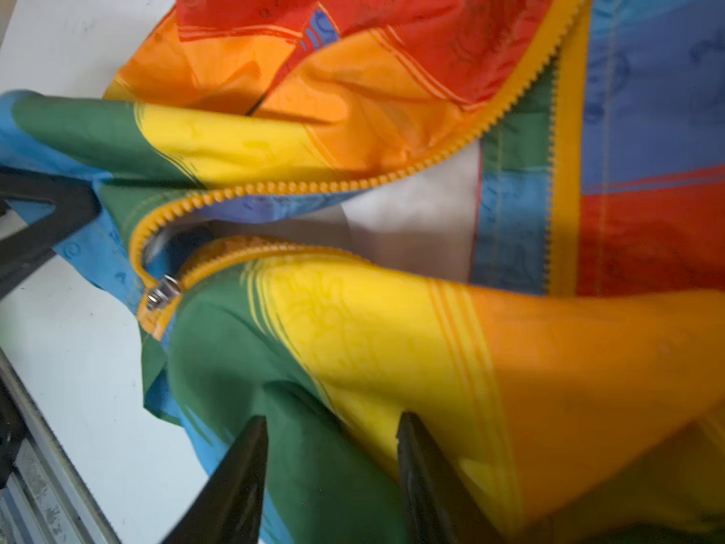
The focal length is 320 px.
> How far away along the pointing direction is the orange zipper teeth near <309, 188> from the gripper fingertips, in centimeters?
5.7
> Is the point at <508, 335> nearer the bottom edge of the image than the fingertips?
no
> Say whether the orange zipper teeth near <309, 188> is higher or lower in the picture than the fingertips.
higher
